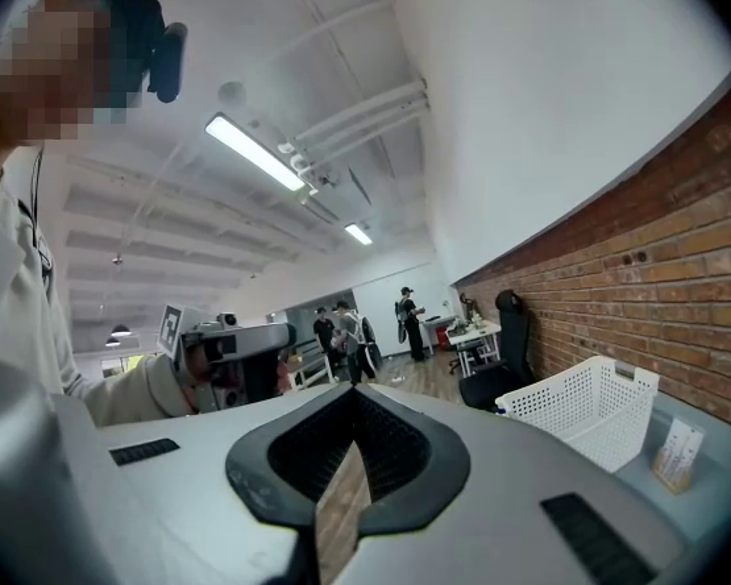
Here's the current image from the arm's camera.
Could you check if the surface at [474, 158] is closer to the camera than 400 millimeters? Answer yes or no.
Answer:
no
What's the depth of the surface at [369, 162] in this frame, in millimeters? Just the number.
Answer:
2323
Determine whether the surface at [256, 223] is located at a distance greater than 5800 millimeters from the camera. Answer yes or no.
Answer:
no
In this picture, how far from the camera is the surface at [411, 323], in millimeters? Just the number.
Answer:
4399
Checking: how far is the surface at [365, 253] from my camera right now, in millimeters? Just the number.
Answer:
5176
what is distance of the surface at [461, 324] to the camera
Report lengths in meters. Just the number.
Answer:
2.409
